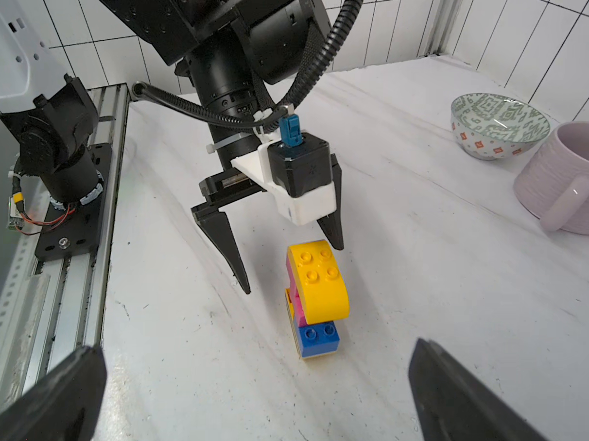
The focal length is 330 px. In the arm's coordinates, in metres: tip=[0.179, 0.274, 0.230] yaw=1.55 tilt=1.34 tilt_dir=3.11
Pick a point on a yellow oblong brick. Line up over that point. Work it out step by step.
Yellow oblong brick: at (319, 285)
Where the gripper would land: below the image
Offset right in the image ≈ 0.050 m
Offset up in the image ≈ 0.103 m
Image right, in the arm's axes = (cos(yaw), sin(yaw)) = (cos(1.55), sin(1.55)) = (0.021, 1.000)
Image up, in the arm's axes = (-sin(yaw), cos(yaw)) = (-1.000, 0.021)
Move = offset right * image right + offset up * image up = 0.050 * (0.021, 1.000) + 0.103 * (-1.000, 0.021) = (-0.102, 0.052) m
New position = tip + move = (0.179, 0.274) + (-0.102, 0.052) = (0.077, 0.326) m
Length of the move = sqrt((-0.102)^2 + 0.052^2) = 0.114 m
Already lined up (within 0.02 m)? 0.114 >= 0.02, so no
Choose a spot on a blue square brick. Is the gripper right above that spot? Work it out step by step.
Blue square brick: at (319, 337)
Where the gripper would land: below the image
Offset right in the image ≈ 0.056 m
Offset up in the image ≈ 0.092 m
Image right, in the arm's axes = (cos(yaw), sin(yaw)) = (cos(1.55), sin(1.55)) = (0.021, 1.000)
Image up, in the arm's axes = (-sin(yaw), cos(yaw)) = (-1.000, 0.021)
Move = offset right * image right + offset up * image up = 0.056 * (0.021, 1.000) + 0.092 * (-1.000, 0.021) = (-0.091, 0.058) m
New position = tip + move = (0.179, 0.274) + (-0.091, 0.058) = (0.088, 0.332) m
Length of the move = sqrt((-0.091)^2 + 0.058^2) = 0.108 m
Lined up (within 0.02 m)? 0.108 >= 0.02, so no
